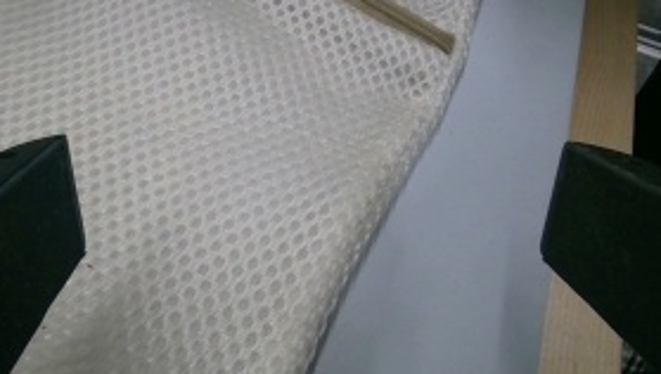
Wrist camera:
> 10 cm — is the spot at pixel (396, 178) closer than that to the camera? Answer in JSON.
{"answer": false}
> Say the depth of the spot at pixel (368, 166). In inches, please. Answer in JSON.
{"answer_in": 5.8}
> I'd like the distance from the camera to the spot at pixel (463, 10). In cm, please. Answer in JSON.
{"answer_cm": 18.2}
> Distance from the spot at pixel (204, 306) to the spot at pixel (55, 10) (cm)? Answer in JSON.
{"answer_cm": 10.5}
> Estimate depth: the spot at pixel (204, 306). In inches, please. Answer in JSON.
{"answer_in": 4.7}
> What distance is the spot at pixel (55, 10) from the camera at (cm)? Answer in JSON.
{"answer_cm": 15.0}
